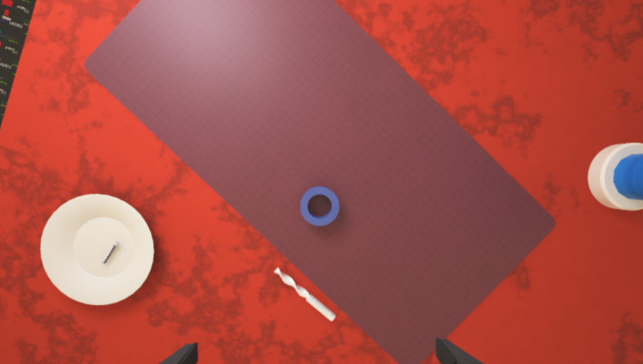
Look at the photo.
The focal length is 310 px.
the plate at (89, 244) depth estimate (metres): 0.417
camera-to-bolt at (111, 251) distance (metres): 0.413
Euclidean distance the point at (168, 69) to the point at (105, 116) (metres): 0.107
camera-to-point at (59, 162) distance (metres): 0.416
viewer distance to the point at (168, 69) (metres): 0.413
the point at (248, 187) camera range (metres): 0.420
